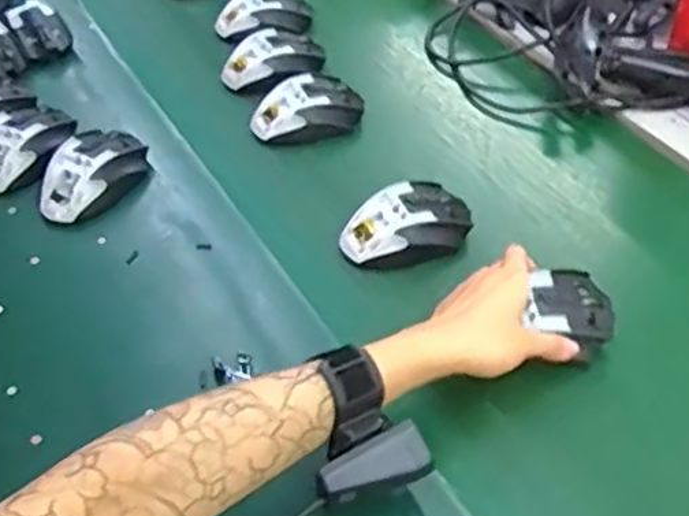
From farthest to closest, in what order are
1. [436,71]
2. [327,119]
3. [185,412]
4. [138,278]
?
[436,71] → [327,119] → [138,278] → [185,412]

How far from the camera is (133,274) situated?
67.2 cm

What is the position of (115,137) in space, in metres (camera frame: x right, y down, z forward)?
(-0.219, -0.115, 0.754)

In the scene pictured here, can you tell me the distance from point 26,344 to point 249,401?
26.2 cm

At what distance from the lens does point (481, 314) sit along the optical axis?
0.54 m

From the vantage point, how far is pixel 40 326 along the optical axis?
636 millimetres

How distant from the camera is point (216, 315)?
25.27 inches

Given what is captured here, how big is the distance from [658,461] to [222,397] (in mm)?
606

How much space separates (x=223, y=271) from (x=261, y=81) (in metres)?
0.26

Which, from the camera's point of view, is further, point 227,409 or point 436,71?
point 436,71

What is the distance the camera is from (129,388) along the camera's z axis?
0.61 m

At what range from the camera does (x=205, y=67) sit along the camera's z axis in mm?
981

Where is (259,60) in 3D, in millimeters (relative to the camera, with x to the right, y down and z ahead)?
(-93, -214, 858)

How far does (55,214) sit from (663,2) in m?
0.72

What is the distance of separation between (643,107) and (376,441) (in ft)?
1.76

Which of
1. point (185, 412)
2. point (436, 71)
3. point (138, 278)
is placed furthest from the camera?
point (436, 71)

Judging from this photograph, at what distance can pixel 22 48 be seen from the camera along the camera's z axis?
0.88 metres

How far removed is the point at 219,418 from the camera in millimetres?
443

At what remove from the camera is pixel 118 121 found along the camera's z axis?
2.776ft

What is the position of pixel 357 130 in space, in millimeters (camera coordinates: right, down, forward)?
(13, -131, 816)

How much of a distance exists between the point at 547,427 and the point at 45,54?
2.319 feet

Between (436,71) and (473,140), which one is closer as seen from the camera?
(473,140)

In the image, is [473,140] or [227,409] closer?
[227,409]
